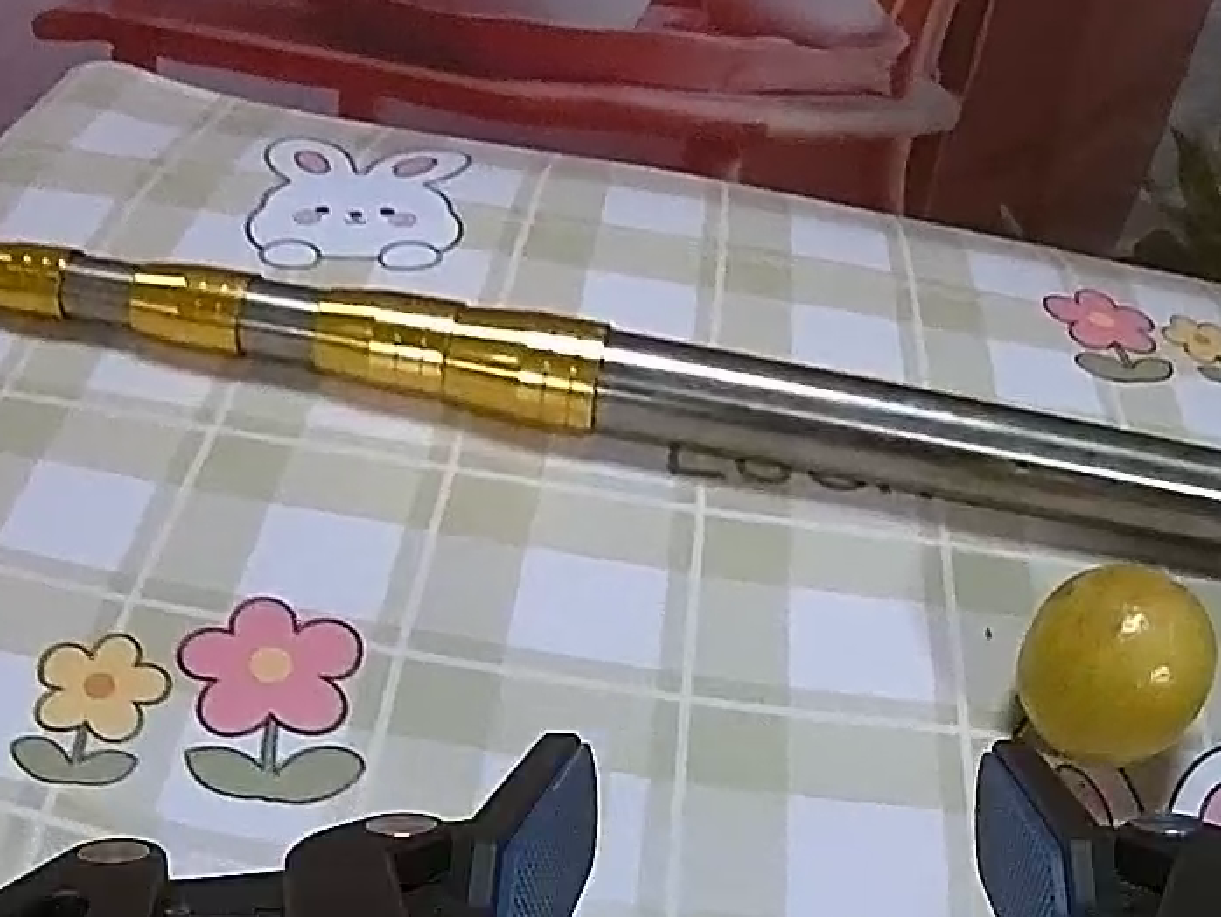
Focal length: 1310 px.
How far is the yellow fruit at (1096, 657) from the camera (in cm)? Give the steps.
Real size ≈ 4.3 cm
Endpoints: (1028, 623), (1202, 710)
Size in pixels = sqrt((1202 - 1028)^2 + (710 - 623)^2) = 195 px
Distance from the camera = focal length * real size / size in pixels = 1310 * 4.3 / 195 = 28.9 cm
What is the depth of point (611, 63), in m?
0.586
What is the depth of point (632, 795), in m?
0.260
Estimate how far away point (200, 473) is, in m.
0.299
